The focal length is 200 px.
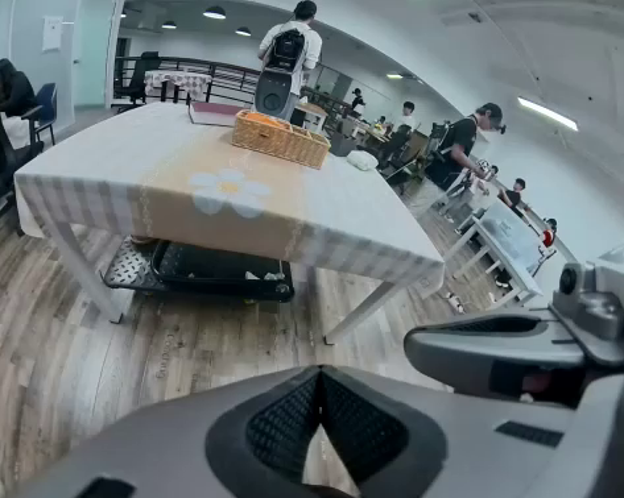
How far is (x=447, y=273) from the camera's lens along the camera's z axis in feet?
7.634

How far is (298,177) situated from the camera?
554 mm

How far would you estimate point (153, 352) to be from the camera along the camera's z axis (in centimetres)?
66.5

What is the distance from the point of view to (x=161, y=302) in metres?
0.836

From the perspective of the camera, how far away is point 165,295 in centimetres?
86.8

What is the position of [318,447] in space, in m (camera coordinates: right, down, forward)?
(0.016, 0.839, 0.602)

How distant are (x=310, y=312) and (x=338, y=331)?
0.814ft

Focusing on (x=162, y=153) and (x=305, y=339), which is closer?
(x=162, y=153)

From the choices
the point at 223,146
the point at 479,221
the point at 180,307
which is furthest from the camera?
the point at 479,221

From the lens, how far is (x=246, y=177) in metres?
0.449

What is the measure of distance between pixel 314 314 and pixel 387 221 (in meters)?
0.775

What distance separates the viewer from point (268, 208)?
0.389 m

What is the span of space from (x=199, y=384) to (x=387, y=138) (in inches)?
159.90

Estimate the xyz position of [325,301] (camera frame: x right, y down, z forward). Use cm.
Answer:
(8.4, 33.7, 124.7)

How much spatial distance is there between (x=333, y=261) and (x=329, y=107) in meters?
4.316

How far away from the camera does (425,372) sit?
0.310 ft

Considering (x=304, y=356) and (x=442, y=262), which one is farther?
(x=304, y=356)

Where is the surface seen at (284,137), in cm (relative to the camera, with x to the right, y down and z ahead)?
(-8.6, -34.3, 57.4)

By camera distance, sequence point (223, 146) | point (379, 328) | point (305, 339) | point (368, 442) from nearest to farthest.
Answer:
point (368, 442) < point (223, 146) < point (305, 339) < point (379, 328)

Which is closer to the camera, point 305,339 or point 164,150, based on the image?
point 164,150

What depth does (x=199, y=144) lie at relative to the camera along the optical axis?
50.0cm

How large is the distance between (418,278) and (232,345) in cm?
84.9

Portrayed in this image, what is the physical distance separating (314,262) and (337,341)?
0.721m
